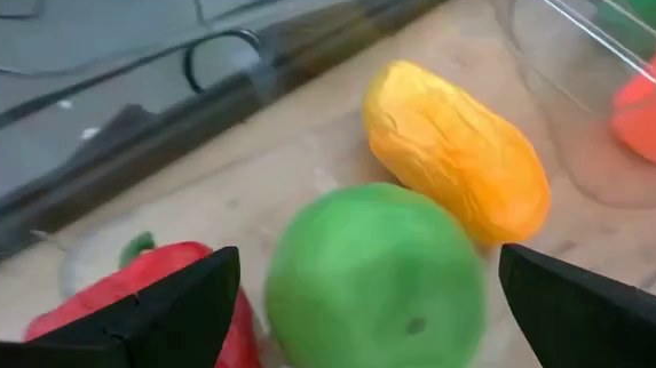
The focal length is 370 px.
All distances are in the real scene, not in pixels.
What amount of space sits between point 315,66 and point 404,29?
89 mm

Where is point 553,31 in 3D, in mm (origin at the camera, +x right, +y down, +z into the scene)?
(184, -125, 300)

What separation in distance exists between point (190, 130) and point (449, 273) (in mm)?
164

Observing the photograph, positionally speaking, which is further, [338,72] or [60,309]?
[338,72]

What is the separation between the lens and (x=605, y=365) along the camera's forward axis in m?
0.07

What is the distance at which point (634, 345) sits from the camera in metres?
0.06

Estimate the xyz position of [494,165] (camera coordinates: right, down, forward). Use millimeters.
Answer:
(73, -8, 162)

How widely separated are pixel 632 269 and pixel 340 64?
21.5cm

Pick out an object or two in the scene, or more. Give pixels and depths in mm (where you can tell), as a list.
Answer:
- yellow-orange mango [458,150]: 167 mm
- round green fruit [373,287]: 109 mm
- red pepper [179,262]

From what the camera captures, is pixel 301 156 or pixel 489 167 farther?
pixel 301 156

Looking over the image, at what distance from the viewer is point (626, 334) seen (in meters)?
0.06

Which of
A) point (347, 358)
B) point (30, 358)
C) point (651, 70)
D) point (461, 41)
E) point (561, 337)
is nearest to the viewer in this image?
point (30, 358)

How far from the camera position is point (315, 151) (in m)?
0.23

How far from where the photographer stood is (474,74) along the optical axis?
0.881ft

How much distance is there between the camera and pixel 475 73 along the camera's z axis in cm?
26.9

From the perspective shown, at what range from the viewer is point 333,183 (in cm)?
21.5

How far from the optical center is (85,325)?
63 millimetres

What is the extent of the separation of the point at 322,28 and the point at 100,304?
211 millimetres
